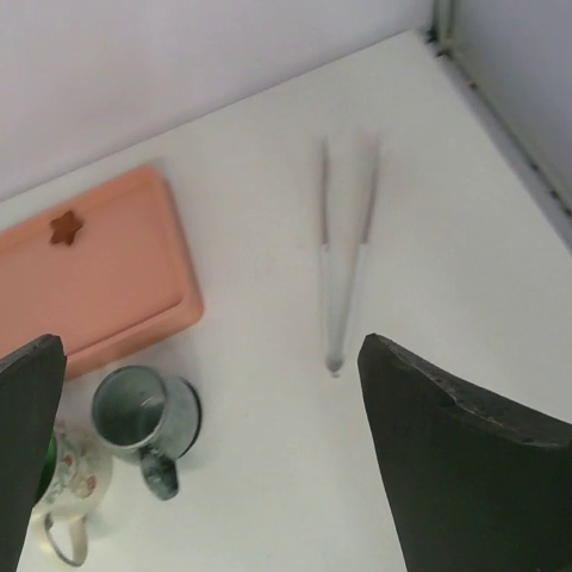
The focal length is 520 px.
Prompt: What is the lateral distance, with direction, from the gripper tips to the cream mug at <78, 465>? (Unit: centimeters) Roughly is fine.
Response: For the fingers to line up with the cream mug at <78, 465>, the hand should shift 13 cm to the left.

Prompt: Check the distance from my fingertips to the grey mug at <144, 408>. (Unit: centimeters) Roughly is fine.
Response: From the end effector fingertips to the grey mug at <144, 408> it is 39 cm.

Prompt: Camera-to-cream mug at <78, 465> range? (Unit: centimeters) Roughly is fine.
Response: The depth of the cream mug at <78, 465> is 49 cm.

